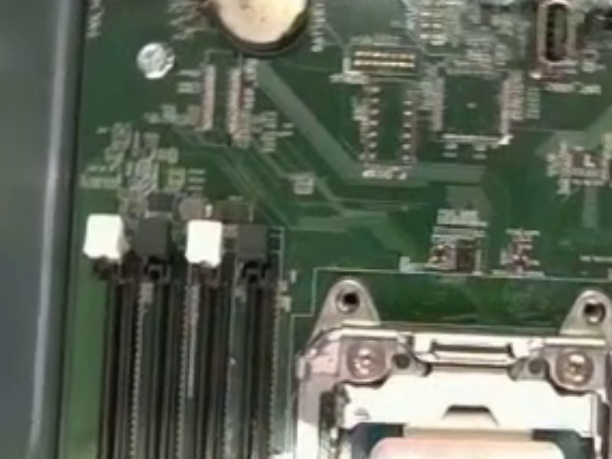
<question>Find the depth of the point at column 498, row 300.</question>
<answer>roughly 19.3 centimetres</answer>
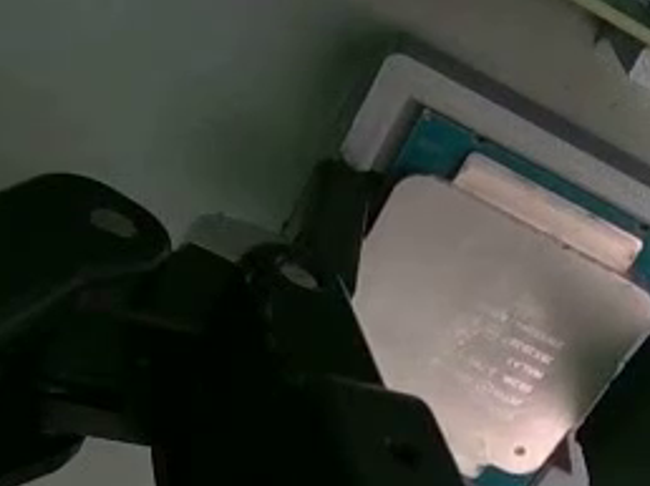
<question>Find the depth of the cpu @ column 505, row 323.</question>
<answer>roughly 14.3 centimetres</answer>
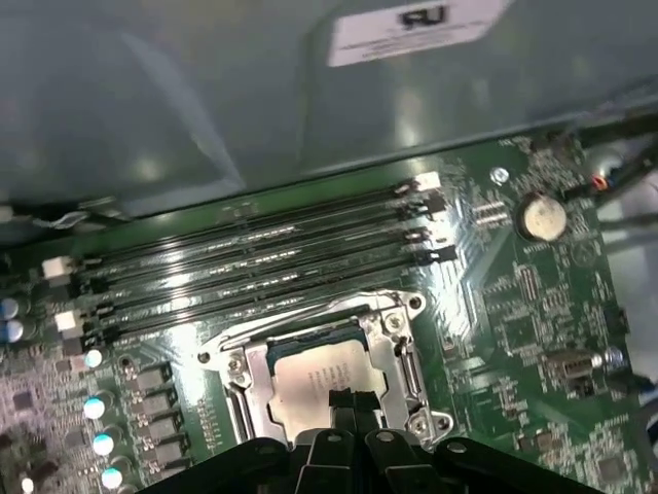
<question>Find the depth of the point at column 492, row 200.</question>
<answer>roughly 18.7 centimetres</answer>
